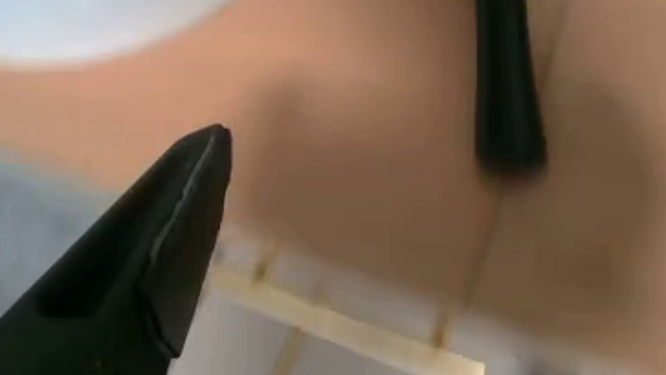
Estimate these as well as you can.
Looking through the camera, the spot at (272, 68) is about 229 millimetres away.
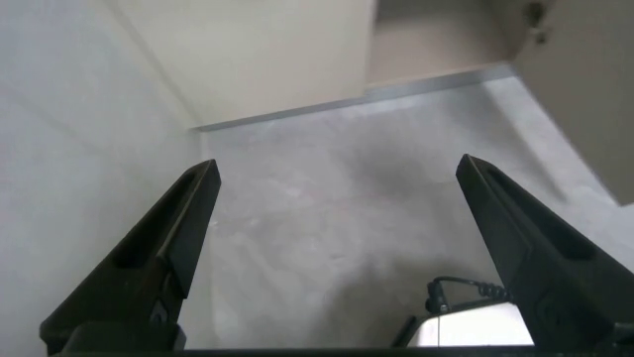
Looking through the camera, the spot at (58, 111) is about 363 millimetres away.
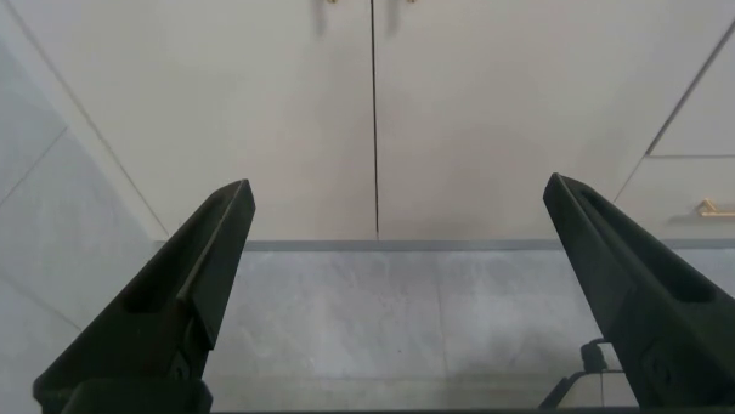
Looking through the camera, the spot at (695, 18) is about 431 millimetres away.
